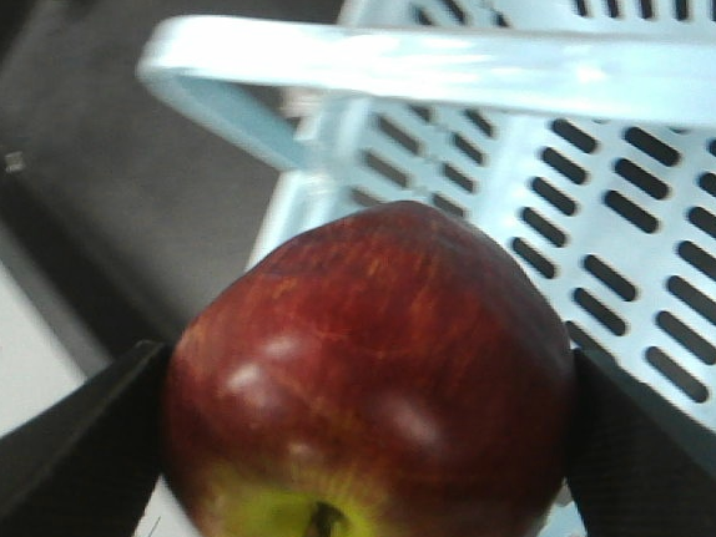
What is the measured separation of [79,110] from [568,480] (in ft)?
2.054

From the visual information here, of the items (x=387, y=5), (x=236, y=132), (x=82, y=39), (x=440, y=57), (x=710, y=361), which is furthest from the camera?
(x=82, y=39)

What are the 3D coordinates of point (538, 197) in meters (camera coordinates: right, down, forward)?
(0.100, -0.039, 0.335)

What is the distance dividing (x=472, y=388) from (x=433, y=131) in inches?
8.17

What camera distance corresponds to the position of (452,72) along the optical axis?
0.128 m

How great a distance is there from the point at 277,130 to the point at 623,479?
0.158 metres

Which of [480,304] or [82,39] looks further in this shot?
[82,39]

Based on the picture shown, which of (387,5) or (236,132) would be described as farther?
(387,5)

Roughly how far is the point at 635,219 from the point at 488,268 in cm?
24.3

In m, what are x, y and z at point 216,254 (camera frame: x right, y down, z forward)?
(-0.108, -0.011, 0.483)

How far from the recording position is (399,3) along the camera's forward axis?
25.8cm

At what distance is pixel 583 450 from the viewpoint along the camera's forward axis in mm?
108

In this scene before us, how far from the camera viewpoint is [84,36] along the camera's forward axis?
0.644m

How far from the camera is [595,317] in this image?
31.6 cm

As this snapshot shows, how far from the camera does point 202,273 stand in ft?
1.590

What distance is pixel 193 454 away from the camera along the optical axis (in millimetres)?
100

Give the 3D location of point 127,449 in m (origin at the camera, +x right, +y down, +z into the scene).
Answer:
(-0.036, 0.028, 0.101)

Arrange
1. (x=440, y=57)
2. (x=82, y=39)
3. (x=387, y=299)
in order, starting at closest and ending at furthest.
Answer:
(x=387, y=299)
(x=440, y=57)
(x=82, y=39)

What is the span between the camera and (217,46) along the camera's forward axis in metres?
0.156

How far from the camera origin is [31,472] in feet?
0.249

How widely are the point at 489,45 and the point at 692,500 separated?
9.1cm

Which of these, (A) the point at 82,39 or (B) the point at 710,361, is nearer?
(B) the point at 710,361

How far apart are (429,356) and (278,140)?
0.145 m
